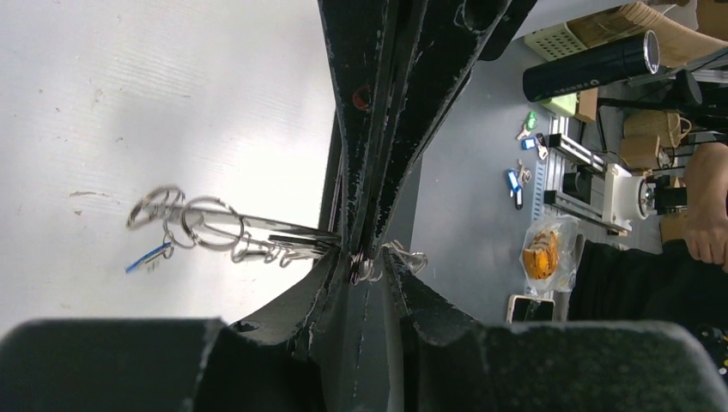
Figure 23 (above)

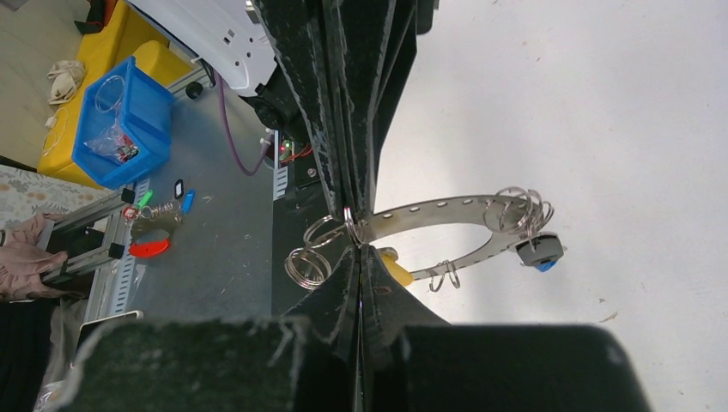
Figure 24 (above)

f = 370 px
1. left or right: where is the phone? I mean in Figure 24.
Left
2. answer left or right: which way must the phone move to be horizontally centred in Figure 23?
Left
